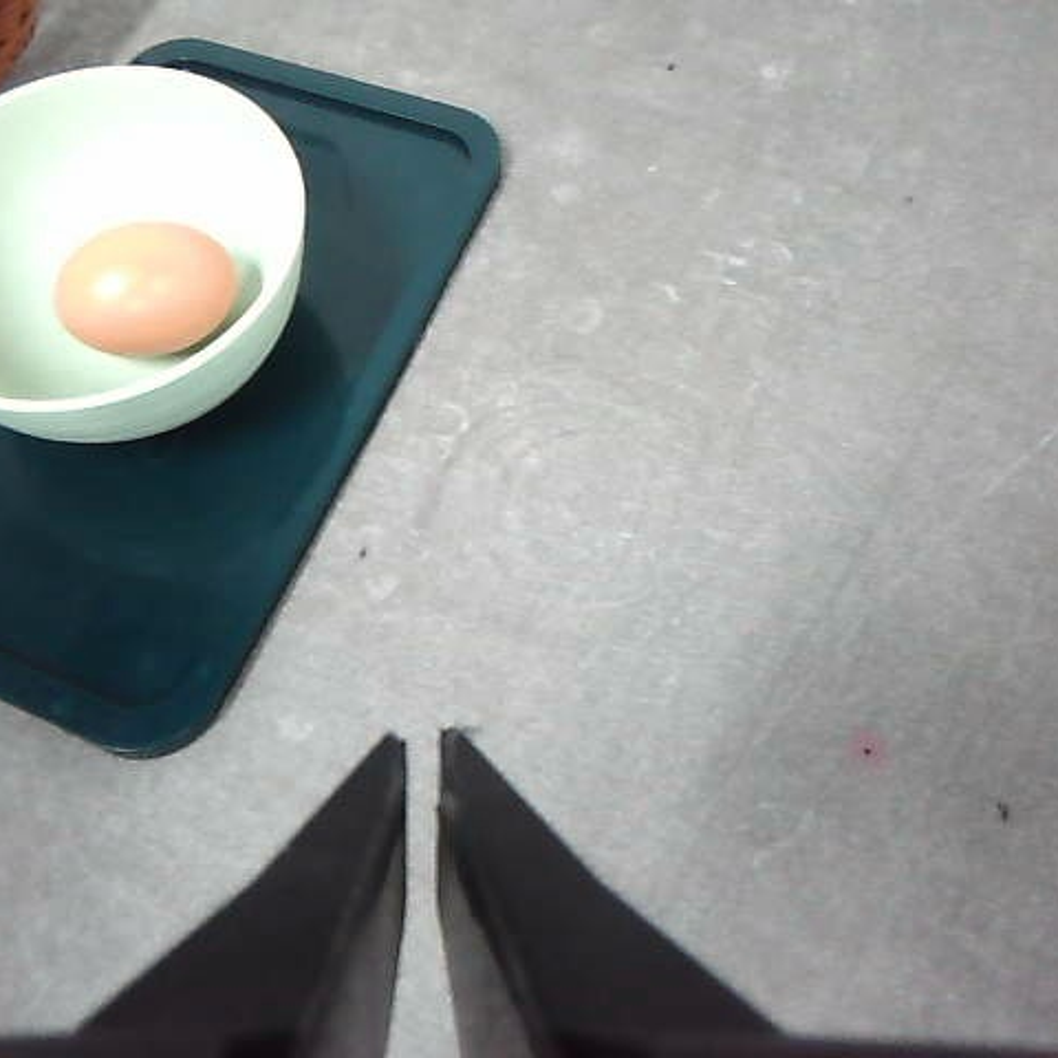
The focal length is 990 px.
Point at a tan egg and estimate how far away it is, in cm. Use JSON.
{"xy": [148, 289], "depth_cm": 31.4}
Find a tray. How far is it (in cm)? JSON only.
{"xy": [29, 598], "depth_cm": 31.5}
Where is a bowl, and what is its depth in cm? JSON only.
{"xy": [73, 245], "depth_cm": 35.0}
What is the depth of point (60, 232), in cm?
34.7
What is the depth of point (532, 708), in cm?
29.5
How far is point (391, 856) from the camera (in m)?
0.095
